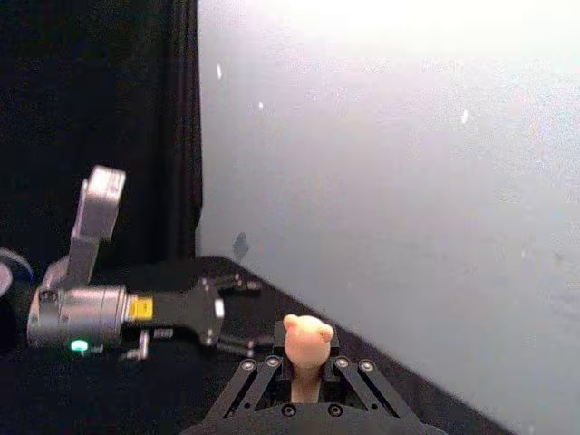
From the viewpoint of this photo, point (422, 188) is forty-nine centimetres away.
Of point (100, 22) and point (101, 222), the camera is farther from point (100, 22).
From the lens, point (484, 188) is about forty-three centimetres away.
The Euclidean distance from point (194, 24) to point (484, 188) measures eighty-two centimetres.
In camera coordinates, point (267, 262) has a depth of seventy-eight centimetres.
